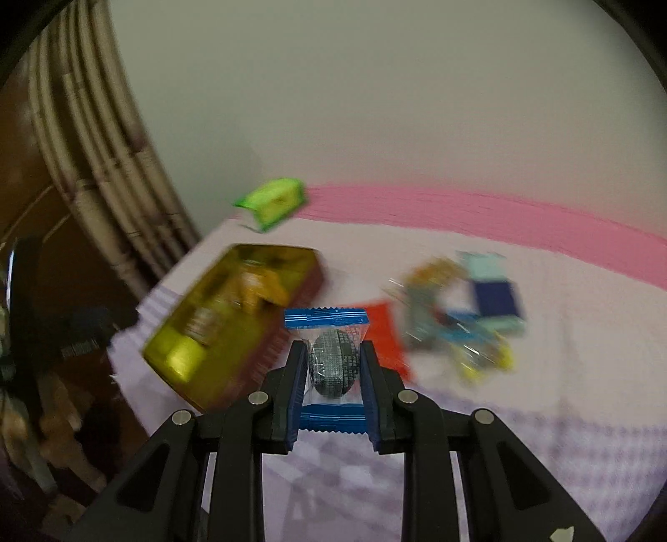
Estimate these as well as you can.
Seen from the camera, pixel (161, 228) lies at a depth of 904mm.
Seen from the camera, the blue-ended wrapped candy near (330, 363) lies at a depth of 104mm.
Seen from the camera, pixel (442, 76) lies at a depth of 299mm.
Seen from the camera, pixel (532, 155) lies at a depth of 307mm.
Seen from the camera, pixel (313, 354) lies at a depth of 108mm.
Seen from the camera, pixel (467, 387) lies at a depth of 198mm.
